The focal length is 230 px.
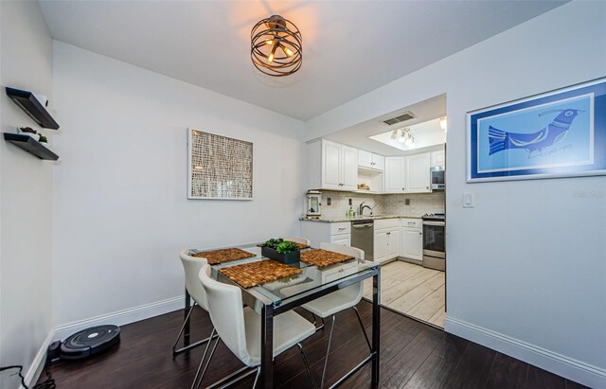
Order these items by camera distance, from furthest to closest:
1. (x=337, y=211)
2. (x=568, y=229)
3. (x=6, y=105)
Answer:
(x=337, y=211)
(x=568, y=229)
(x=6, y=105)

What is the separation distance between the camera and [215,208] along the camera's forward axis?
2.88m

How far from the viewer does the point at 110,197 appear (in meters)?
2.19

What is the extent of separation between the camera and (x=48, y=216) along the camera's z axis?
6.07 feet

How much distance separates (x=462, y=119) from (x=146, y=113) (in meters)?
3.16

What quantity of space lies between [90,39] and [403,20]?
265 centimetres

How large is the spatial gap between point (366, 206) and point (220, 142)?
3.41 meters

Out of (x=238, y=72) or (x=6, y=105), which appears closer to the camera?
(x=6, y=105)

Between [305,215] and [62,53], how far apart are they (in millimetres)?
3311

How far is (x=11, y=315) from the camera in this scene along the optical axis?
127cm

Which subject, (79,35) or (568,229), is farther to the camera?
(79,35)

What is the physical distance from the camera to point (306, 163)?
3941 mm

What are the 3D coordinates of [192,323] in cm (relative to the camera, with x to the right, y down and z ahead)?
(-111, 130, 228)

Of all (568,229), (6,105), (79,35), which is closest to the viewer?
(6,105)

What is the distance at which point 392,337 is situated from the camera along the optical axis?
204 cm

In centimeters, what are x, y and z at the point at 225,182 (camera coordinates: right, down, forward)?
(-100, -16, 293)

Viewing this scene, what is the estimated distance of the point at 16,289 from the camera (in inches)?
52.2

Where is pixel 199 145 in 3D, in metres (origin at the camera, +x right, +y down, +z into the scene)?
(-1.24, -0.59, 2.70)

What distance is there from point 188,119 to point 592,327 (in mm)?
3893

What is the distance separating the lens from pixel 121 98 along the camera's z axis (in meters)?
2.28

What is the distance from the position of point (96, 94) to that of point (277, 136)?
211 centimetres

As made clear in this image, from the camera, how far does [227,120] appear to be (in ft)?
9.82
